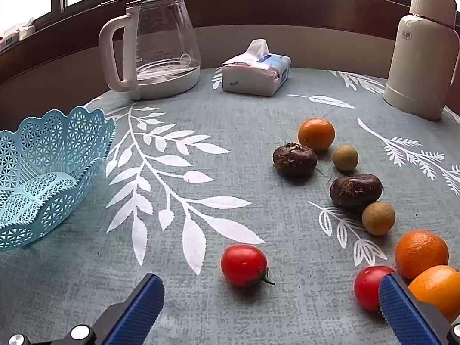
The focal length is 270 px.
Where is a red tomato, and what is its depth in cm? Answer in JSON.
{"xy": [244, 265], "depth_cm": 14.7}
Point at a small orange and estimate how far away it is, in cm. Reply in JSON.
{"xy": [316, 134], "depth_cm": 26.9}
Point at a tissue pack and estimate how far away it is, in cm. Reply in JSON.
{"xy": [257, 68], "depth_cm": 38.5}
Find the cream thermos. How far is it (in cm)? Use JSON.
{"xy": [425, 55], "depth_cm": 34.4}
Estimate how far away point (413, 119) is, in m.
0.376
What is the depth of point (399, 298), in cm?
9.0
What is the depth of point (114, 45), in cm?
51.4
